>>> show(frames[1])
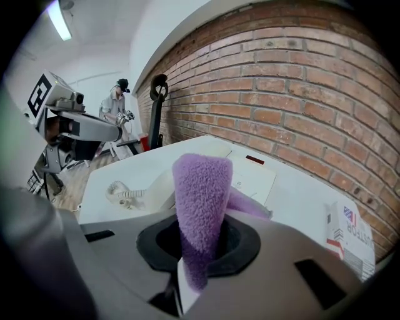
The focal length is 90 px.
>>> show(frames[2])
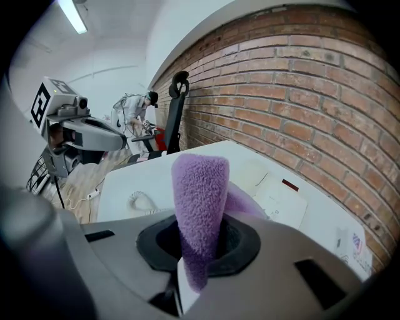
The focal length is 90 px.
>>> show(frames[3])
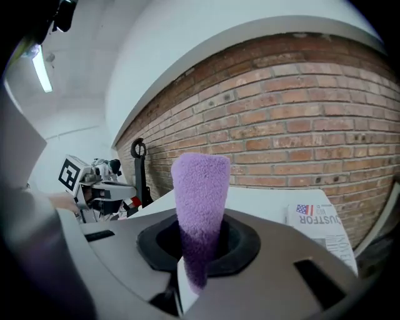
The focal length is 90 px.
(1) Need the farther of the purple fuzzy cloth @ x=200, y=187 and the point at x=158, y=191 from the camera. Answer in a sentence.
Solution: As for the purple fuzzy cloth @ x=200, y=187 and the point at x=158, y=191, the farther away is the point at x=158, y=191.
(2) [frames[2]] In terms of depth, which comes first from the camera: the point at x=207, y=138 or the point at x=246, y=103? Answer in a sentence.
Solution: Looking at the point at x=207, y=138 and the point at x=246, y=103, the camera sits closer to the point at x=246, y=103.
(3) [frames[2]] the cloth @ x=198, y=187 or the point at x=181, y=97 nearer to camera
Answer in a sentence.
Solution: Between the cloth @ x=198, y=187 and the point at x=181, y=97, the lens is nearest to the cloth @ x=198, y=187.
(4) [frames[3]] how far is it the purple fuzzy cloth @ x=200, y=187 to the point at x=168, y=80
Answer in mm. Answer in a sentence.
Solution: Taking depth into account, the purple fuzzy cloth @ x=200, y=187 and the point at x=168, y=80 are 667mm apart.
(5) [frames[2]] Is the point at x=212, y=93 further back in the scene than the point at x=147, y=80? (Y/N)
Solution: N
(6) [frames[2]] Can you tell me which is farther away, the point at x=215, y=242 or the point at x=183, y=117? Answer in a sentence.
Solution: Looking at the point at x=215, y=242 and the point at x=183, y=117, the one further back is the point at x=183, y=117.
